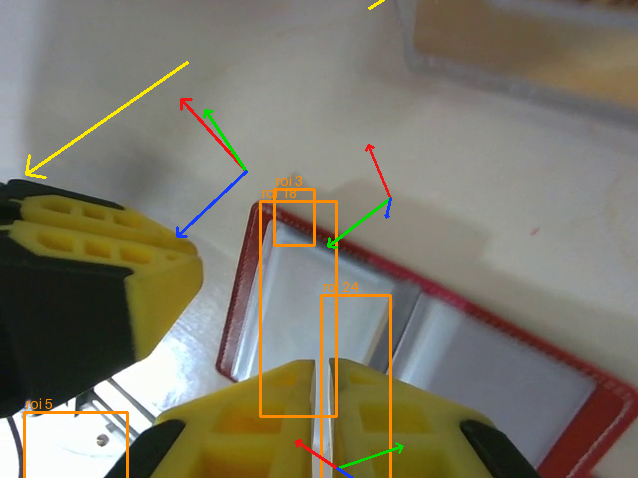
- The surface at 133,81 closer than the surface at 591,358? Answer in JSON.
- {"estimate": false}
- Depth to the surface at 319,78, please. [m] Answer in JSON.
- {"estimate_m": 0.153}
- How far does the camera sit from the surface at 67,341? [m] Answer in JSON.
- {"estimate_m": 0.118}
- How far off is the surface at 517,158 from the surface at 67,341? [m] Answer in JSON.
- {"estimate_m": 0.153}
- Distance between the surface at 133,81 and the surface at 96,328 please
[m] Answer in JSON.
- {"estimate_m": 0.142}
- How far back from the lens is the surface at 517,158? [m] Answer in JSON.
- {"estimate_m": 0.127}
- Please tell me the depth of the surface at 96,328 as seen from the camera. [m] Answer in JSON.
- {"estimate_m": 0.121}
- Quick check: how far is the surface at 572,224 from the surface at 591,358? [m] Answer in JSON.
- {"estimate_m": 0.046}
